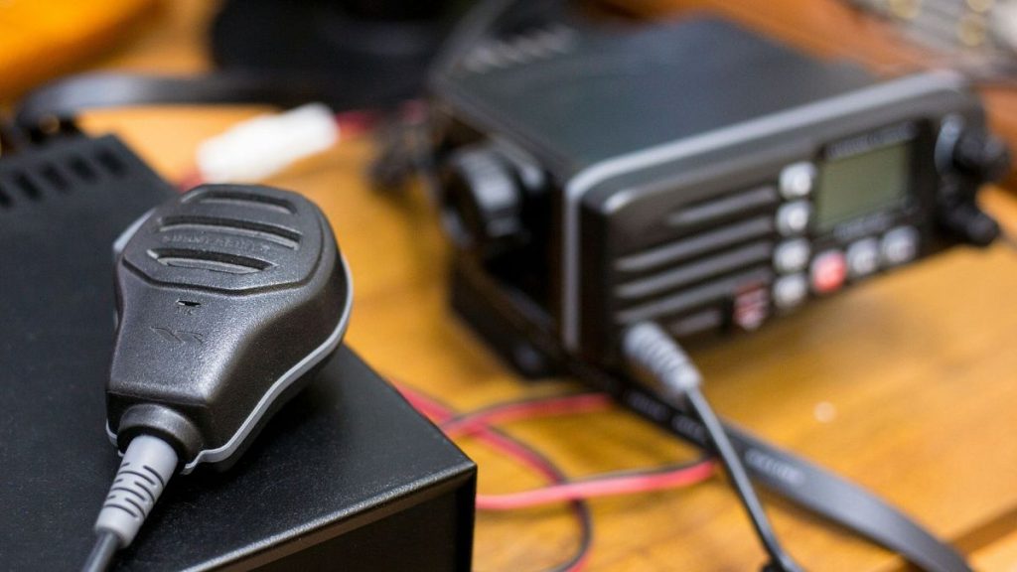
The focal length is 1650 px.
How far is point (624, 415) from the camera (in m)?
0.519
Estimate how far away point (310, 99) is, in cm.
64.9
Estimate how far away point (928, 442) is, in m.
0.508
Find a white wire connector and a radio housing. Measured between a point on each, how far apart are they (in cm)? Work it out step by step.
White wire connector: at (267, 145), depth: about 63.3 cm
Radio housing: at (692, 180), depth: about 47.2 cm
Offset in the image plane: about 14.7 cm
Depth offset = 63.3 - 47.2 = 16.1 cm
Distance = sqrt(offset in the image plane^2 + depth offset^2) = sqrt(14.7^2 + 16.1^2) = 21.8 cm
